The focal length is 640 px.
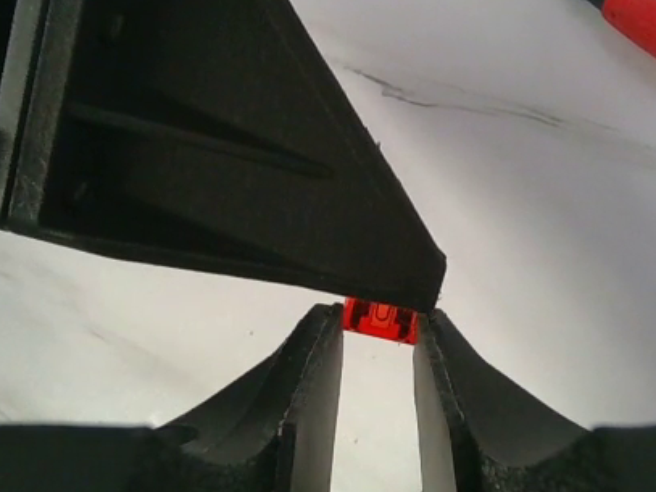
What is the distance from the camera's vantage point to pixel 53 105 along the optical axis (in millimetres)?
109

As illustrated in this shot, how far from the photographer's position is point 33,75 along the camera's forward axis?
0.109 meters

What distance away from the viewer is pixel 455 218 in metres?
0.291

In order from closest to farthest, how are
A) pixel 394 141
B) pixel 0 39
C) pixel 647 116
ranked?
pixel 0 39 < pixel 647 116 < pixel 394 141

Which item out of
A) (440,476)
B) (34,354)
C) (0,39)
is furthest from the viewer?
(34,354)

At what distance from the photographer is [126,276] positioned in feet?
1.112

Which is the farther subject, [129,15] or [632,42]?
[632,42]

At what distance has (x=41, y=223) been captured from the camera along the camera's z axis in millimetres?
111

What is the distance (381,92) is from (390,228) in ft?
0.704

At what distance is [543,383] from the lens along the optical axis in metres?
0.252

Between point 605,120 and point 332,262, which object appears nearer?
point 332,262

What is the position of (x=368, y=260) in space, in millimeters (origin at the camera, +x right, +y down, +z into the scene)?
(9, 3, 132)

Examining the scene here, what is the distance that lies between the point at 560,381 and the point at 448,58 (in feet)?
0.567

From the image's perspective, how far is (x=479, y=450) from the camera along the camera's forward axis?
6.4cm

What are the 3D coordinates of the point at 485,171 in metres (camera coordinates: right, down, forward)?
(0.075, -0.035, 0.295)

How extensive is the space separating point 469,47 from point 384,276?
229mm

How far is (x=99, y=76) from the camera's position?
4.57 inches

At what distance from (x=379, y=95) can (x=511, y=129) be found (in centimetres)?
7.3

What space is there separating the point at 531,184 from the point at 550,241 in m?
0.029

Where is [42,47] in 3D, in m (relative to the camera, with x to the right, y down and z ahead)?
(-0.047, -0.033, 0.108)

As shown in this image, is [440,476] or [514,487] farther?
[440,476]

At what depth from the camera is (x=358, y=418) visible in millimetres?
272
